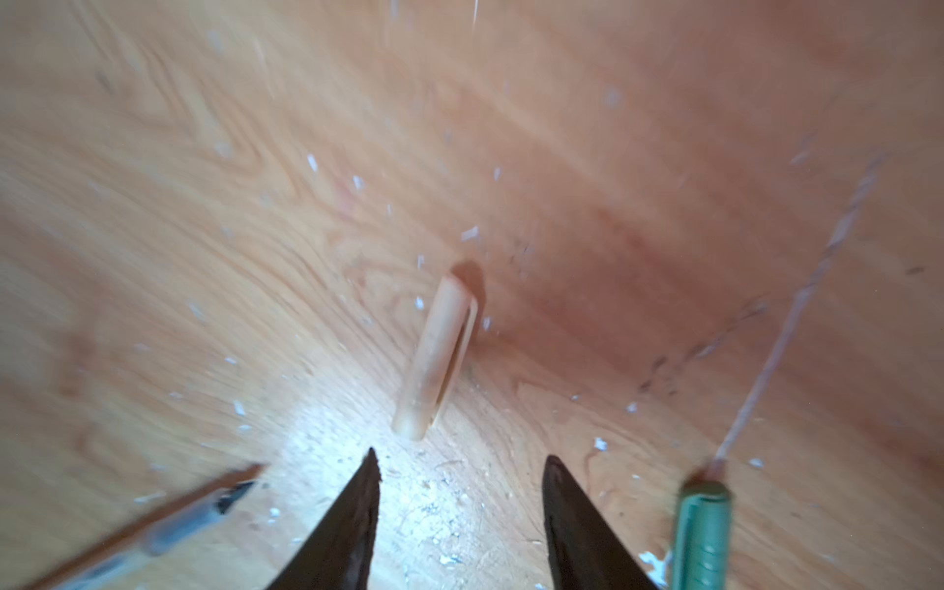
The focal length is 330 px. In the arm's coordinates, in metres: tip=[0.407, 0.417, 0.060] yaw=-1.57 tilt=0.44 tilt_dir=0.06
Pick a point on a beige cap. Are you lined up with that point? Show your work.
Beige cap: at (436, 358)
Spot straight below the gripper: (460, 417)
Error right in the image ~ -0.010 m
Error up in the image ~ 0.023 m
Image right, in the arm's axes = (cos(yaw), sin(yaw)) = (cos(-1.57), sin(-1.57)) = (0.001, -1.000)
Image up, in the arm's axes = (-sin(yaw), cos(yaw)) = (1.000, 0.001)
Move = error right * image right + error up * image up = -0.010 * (0.001, -1.000) + 0.023 * (1.000, 0.001) = (0.023, 0.010) m
Goal = tip + move = (0.407, 0.417) + (0.023, 0.010) = (0.430, 0.427) m
Distance to move = sqrt(0.023**2 + 0.010**2) = 0.025 m
Lined up (within 0.02 m)? 0.025 >= 0.02, so no
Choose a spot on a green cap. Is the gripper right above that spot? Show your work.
Green cap: at (702, 536)
Spot straight below the gripper: (460, 417)
Error right in the image ~ 0.091 m
Error up in the image ~ -0.039 m
Image right, in the arm's axes = (cos(yaw), sin(yaw)) = (cos(-1.57), sin(-1.57)) = (0.001, -1.000)
Image up, in the arm's axes = (-sin(yaw), cos(yaw)) = (1.000, 0.001)
Move = error right * image right + error up * image up = 0.091 * (0.001, -1.000) + (-0.039) * (1.000, 0.001) = (-0.039, -0.091) m
Goal = tip + move = (0.407, 0.417) + (-0.039, -0.091) = (0.368, 0.326) m
Distance to move = sqrt((-0.039)**2 + (-0.091)**2) = 0.099 m
Lined up (within 0.02 m)? 0.099 >= 0.02, so no
